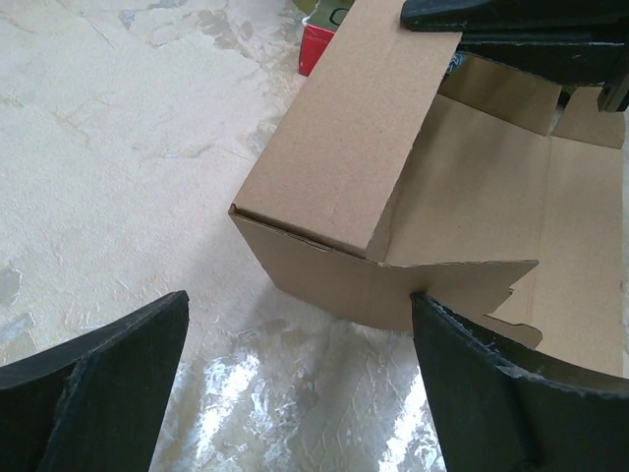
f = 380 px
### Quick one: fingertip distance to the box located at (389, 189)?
Approximately 2.2 inches.

